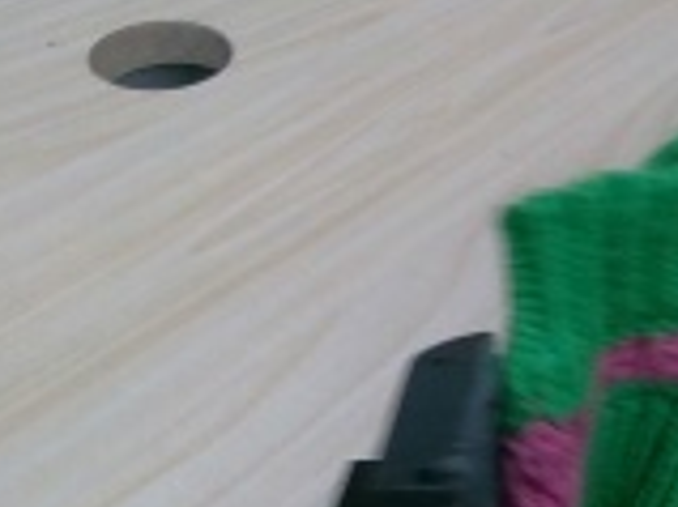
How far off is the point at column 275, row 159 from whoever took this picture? ~0.316 m
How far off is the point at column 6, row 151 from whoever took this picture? ~0.324 m
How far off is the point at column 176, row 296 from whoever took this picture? ~0.269 m
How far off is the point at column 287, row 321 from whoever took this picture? ~0.259 m
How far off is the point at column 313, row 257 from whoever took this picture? ~0.278 m
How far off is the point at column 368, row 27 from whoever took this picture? ~0.380 m
